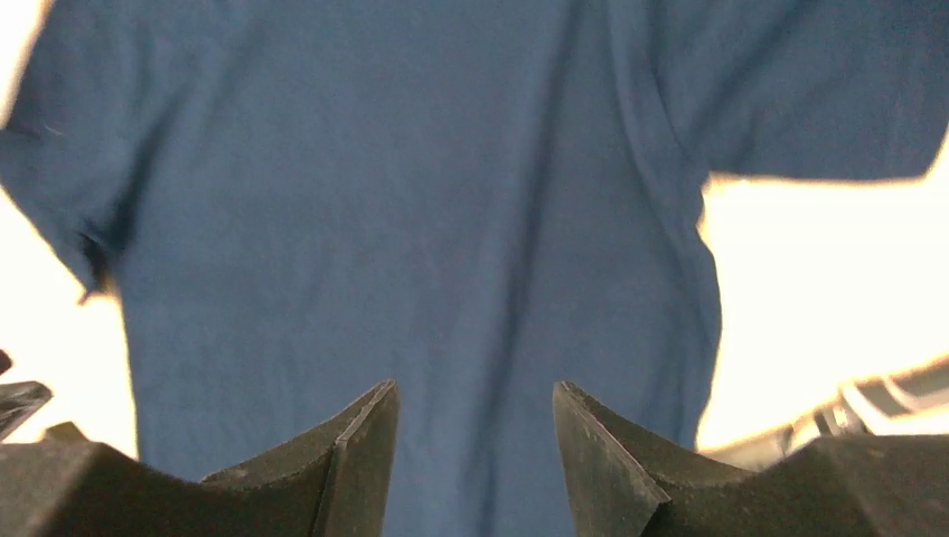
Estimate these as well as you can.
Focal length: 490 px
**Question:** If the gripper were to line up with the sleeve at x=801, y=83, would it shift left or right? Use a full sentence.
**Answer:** In the photo, the sleeve at x=801, y=83 is found to the right of the gripper.

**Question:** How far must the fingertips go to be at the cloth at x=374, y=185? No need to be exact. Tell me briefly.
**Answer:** Distance from the fingertips to the cloth: 7 inches.

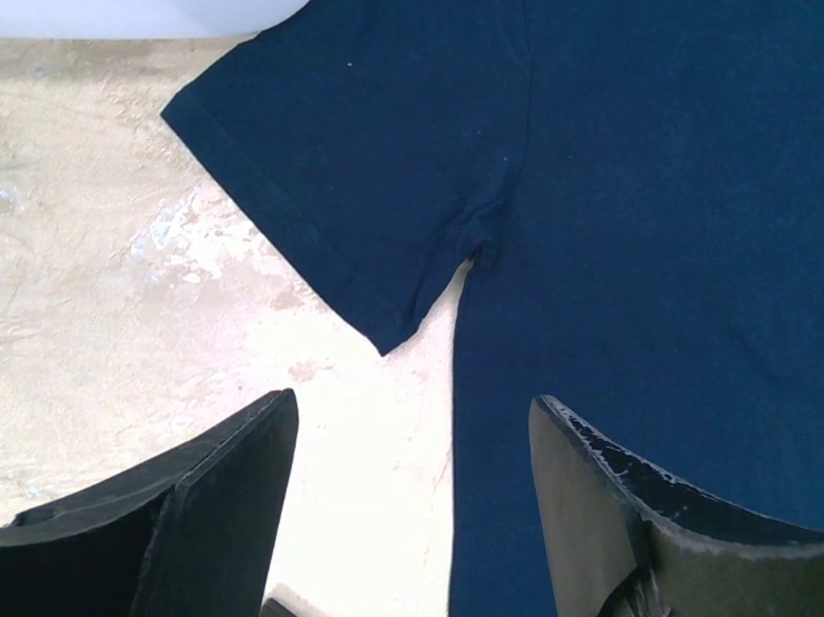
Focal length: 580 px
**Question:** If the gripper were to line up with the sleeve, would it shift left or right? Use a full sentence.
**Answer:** In the photo, the sleeve is found to the left of the gripper.

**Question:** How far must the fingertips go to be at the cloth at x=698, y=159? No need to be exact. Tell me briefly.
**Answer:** Distance from the fingertips to the cloth: 9 inches.

